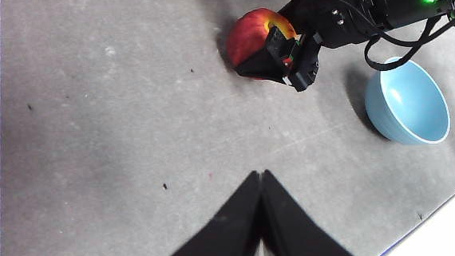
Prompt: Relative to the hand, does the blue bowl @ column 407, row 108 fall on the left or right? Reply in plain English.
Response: Horizontally, the blue bowl @ column 407, row 108 is offset from the gripper to the right.

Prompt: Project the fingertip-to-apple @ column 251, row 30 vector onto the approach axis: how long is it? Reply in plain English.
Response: Counting only the direction the gripper points, the apple @ column 251, row 30 is ahead of the jaw tips by 10.2 inches.

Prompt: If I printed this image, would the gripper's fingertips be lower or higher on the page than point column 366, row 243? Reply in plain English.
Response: In the image, the gripper's fingertips appear higher than point column 366, row 243.

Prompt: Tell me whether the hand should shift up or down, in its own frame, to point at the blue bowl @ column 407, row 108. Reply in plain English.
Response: To aim directly at the blue bowl @ column 407, row 108, the end effector must shift, in its own frame, down.

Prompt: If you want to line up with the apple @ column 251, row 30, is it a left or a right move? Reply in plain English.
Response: In the photo, the apple @ column 251, row 30 is found to the left of the gripper.

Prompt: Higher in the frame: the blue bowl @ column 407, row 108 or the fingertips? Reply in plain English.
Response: The blue bowl @ column 407, row 108 is higher in the frame.

